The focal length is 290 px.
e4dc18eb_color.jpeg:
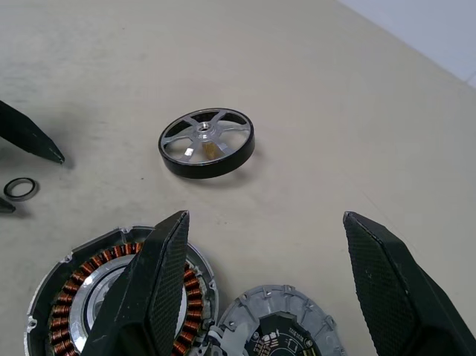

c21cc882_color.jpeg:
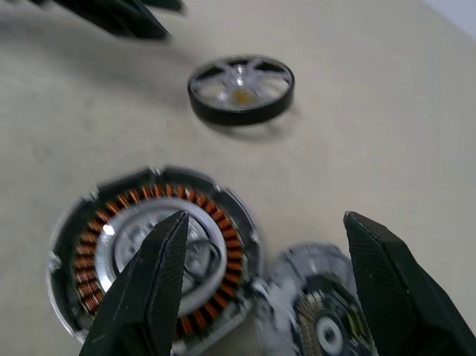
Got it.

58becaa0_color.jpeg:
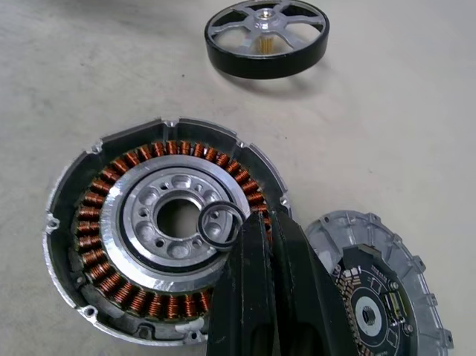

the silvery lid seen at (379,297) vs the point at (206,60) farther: the point at (206,60)
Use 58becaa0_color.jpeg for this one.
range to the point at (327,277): 66 millimeters
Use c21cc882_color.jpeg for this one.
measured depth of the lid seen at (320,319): 112 millimeters
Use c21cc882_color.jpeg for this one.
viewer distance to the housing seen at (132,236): 116 millimeters
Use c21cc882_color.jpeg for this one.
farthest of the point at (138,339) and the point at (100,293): the point at (100,293)
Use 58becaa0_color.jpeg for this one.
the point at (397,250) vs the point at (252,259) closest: the point at (252,259)
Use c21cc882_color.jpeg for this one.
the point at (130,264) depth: 73 millimeters
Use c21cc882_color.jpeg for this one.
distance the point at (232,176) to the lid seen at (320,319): 84 millimeters
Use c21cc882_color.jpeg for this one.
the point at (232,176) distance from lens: 165 millimeters
